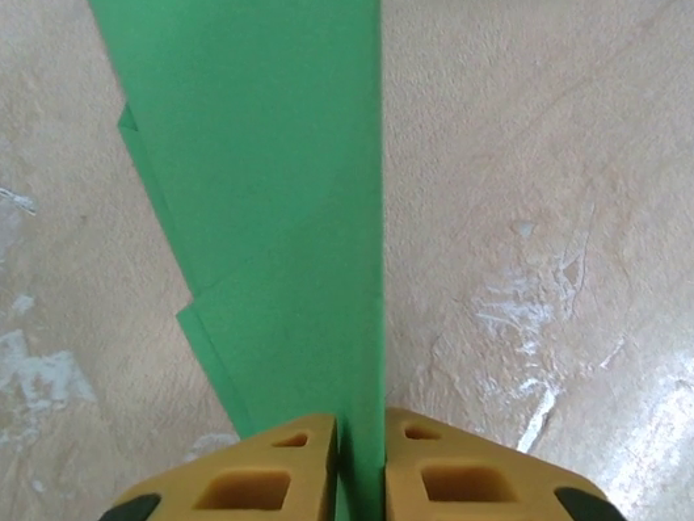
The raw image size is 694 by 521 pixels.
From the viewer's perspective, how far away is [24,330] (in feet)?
0.384

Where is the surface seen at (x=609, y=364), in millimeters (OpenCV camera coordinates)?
(58, 23, 113)

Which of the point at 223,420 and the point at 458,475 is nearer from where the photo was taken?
the point at 458,475

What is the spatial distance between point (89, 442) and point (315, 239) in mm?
67

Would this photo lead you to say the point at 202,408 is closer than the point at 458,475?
No

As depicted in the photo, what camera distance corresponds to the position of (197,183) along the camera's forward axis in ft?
0.400

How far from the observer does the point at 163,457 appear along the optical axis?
0.112m

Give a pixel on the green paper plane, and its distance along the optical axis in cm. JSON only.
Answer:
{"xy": [276, 169], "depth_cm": 12.2}

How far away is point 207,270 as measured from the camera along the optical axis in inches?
4.66

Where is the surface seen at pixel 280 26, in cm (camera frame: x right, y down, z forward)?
(-1.7, -5.9, 12.8)

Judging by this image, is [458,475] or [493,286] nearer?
[458,475]

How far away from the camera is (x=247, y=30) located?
5.02 inches

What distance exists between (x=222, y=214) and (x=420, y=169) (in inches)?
1.89

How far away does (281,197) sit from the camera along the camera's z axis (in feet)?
0.396

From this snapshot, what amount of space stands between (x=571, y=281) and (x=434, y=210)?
35 mm

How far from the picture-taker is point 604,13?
127 millimetres

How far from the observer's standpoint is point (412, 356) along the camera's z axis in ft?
0.374

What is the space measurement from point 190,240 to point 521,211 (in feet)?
0.255
